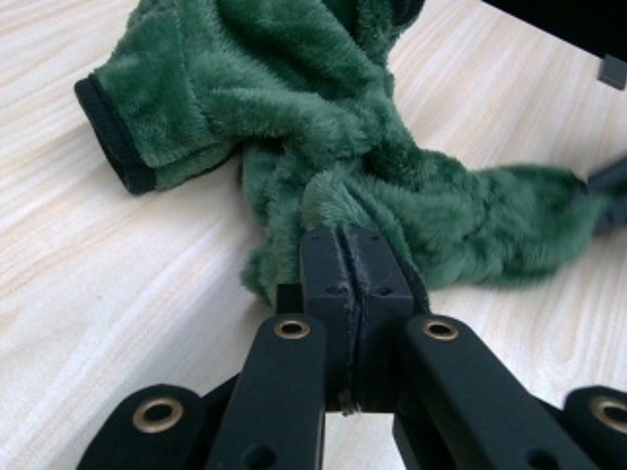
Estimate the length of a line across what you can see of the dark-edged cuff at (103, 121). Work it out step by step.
Real span ≈ 5.0 cm
Edge pixels: (79, 81), (146, 191)
Apparent span = √((146 − 79)² + (191 − 81)²) = 129 px
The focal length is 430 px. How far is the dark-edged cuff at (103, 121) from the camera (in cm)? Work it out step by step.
Depth = focal length × real span ÷ apparent span = 430 × 5.0 ÷ 129 = 16.7 cm
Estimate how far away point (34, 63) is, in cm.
22.7
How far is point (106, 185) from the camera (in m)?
0.191
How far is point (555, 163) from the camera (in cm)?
26.9
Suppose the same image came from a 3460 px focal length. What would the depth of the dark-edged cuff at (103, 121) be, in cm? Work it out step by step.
Depth = focal length × real span ÷ apparent span = 3460 × 5.0 ÷ 129 = 134.1 cm
